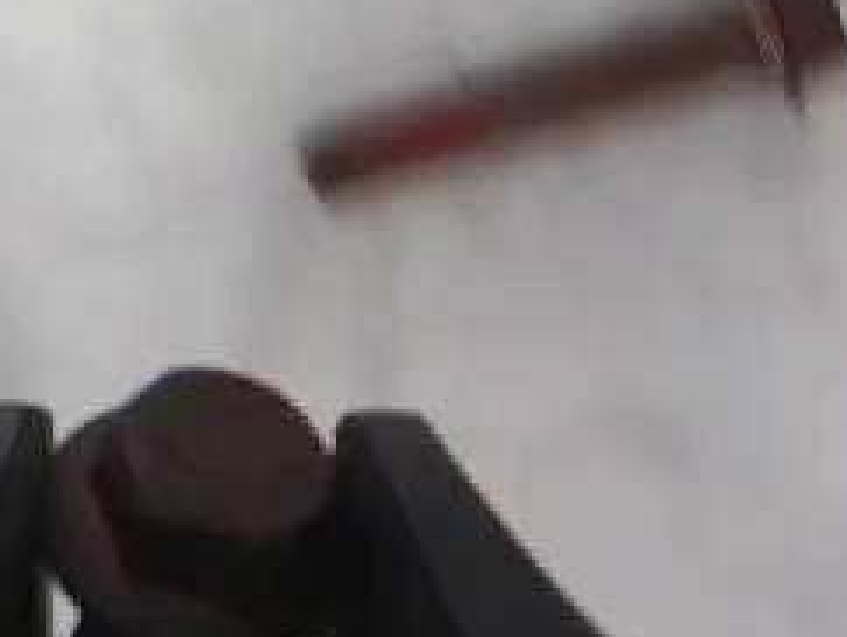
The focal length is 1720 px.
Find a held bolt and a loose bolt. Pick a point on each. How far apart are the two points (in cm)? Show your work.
Held bolt: at (187, 516), depth ≈ 10.8 cm
Loose bolt: at (589, 75), depth ≈ 23.8 cm
Offset in the image plane ≈ 6.3 cm
Depth offset = 23.8 − 10.8 = 13.0 cm
Total distance = √(offset in the image plane² + depth offset²) = √(6.3² + 13.0²) = 14.4 cm
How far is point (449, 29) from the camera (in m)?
0.254
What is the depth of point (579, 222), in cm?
24.6
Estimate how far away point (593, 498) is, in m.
0.242
